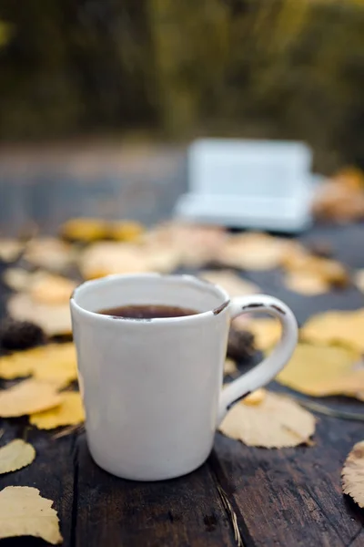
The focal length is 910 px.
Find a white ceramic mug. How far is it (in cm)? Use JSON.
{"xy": [162, 370], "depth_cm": 45.4}
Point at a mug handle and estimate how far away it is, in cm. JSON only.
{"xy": [270, 360], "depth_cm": 50.2}
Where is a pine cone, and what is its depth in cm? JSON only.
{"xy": [240, 345], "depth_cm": 60.0}
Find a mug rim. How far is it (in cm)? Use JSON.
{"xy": [152, 275], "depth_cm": 52.0}
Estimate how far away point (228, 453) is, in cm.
49.5
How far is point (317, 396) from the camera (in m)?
0.559
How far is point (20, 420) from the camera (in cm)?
52.3
